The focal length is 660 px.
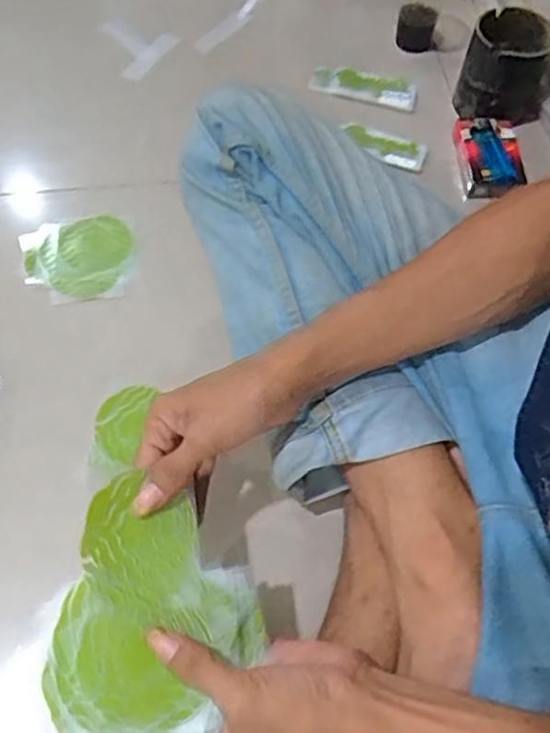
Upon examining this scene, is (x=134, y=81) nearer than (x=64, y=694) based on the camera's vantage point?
No

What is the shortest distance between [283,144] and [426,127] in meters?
0.310

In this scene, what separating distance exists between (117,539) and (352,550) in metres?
0.169

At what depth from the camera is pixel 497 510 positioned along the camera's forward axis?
405 millimetres

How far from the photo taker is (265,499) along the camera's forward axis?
1.722 feet

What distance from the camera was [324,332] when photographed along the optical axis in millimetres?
426

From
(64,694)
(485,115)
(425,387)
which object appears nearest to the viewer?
(64,694)

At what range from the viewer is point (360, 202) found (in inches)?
19.68

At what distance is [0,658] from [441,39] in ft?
2.659

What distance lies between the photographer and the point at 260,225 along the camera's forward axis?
48.8 cm

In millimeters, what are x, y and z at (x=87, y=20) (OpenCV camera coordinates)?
(-336, -620, 1156)

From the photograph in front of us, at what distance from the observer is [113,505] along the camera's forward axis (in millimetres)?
413

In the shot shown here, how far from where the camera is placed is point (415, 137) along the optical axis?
2.391 feet

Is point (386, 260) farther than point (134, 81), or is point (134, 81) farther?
point (134, 81)

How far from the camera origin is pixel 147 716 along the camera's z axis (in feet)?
1.218

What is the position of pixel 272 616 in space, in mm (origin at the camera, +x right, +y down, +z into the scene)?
(-2, 181, 487)

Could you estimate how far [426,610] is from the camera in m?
0.412

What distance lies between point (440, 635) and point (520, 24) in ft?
2.107

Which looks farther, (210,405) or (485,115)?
(485,115)

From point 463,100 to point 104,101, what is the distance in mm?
412

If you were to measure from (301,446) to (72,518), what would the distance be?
20.3cm

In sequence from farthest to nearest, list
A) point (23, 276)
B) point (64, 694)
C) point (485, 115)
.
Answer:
point (485, 115)
point (23, 276)
point (64, 694)

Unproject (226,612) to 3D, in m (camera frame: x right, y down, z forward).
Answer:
(-0.029, 0.149, 0.408)
